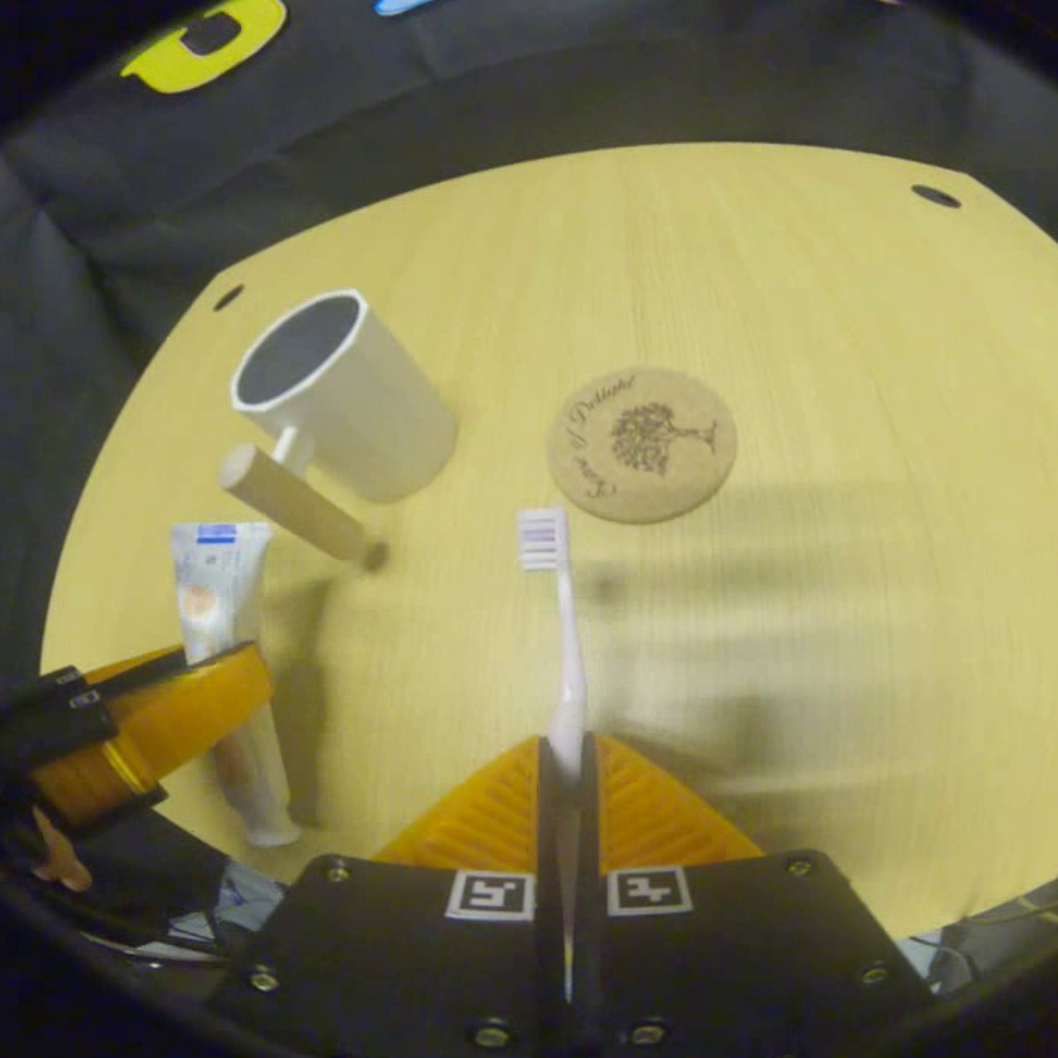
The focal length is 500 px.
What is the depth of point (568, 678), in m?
0.151
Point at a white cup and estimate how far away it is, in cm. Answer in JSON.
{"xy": [333, 389], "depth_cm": 17.4}
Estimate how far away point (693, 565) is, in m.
0.207
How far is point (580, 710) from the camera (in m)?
0.146
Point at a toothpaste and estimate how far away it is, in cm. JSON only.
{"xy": [215, 548], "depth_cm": 16.0}
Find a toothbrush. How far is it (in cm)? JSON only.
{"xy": [539, 525], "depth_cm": 16.3}
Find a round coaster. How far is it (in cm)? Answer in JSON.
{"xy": [642, 435], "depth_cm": 23.6}
